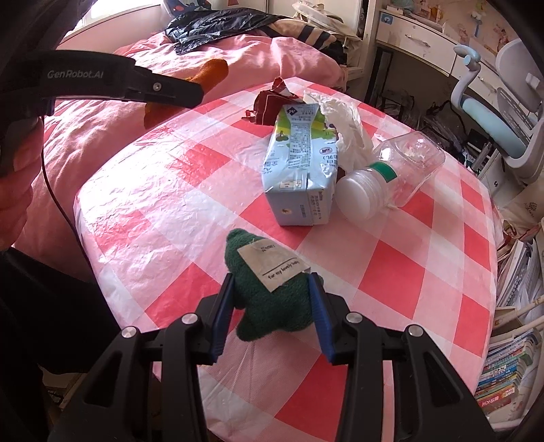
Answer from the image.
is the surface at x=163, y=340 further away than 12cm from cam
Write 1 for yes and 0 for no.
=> 0
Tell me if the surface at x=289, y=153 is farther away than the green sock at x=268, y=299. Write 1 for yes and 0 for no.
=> 1
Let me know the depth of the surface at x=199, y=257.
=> 15.0cm
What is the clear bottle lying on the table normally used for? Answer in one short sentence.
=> It is normally used to hold liquids.
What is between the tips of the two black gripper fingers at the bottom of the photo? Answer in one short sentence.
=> A bundled dark green fabric item with a beige patch is between the fingertips.
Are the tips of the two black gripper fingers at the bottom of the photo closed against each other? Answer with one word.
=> No
